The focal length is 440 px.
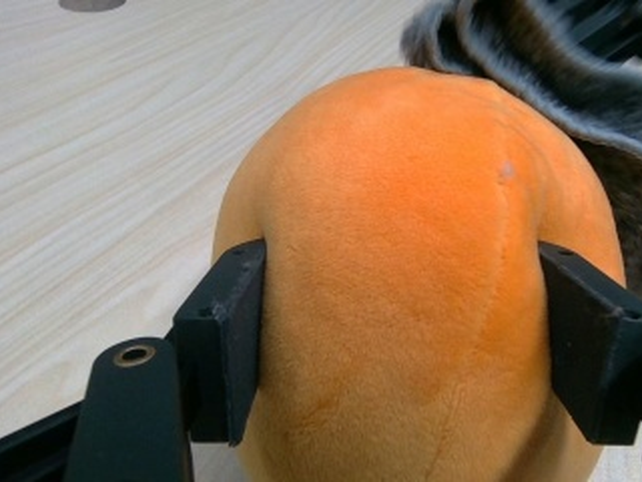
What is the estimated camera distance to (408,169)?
3.02 inches

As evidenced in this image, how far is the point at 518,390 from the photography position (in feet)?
0.228

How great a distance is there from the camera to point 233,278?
7.6cm

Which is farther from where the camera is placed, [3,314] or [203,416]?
[3,314]

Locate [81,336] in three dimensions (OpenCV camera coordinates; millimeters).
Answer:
(-88, 35, 169)

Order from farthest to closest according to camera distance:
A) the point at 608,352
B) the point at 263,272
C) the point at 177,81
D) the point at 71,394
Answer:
the point at 177,81
the point at 71,394
the point at 263,272
the point at 608,352

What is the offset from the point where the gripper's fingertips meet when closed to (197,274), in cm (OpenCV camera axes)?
(-7.1, 0.6, 7.6)

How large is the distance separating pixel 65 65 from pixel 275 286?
0.300m

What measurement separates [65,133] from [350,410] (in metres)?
0.249

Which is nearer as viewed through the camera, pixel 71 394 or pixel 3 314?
pixel 71 394

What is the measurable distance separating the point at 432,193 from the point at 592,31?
4.35 inches

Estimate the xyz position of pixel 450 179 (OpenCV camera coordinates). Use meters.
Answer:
(0.023, -0.011, 0.075)

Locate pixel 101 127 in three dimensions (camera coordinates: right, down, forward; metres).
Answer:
(-0.123, -0.064, 0.256)

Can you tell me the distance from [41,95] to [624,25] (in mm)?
304

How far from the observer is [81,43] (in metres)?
0.323

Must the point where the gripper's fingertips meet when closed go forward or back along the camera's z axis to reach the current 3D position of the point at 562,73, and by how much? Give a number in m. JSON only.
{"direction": "forward", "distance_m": 0.020}

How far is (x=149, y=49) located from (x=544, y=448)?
34.2 cm

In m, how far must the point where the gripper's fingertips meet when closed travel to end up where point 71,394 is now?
0.120

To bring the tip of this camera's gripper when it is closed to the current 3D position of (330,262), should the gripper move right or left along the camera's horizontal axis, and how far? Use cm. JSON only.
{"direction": "left", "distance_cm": 1.8}

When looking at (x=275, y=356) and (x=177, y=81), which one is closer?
(x=275, y=356)

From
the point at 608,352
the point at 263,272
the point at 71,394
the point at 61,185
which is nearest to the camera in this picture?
the point at 608,352

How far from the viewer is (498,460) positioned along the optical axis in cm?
6.8

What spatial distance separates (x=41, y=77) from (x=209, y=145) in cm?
13.3

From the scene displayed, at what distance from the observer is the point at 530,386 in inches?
2.79

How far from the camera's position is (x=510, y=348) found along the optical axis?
0.069 m

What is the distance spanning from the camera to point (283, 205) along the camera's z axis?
83mm

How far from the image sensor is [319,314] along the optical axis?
2.87 inches
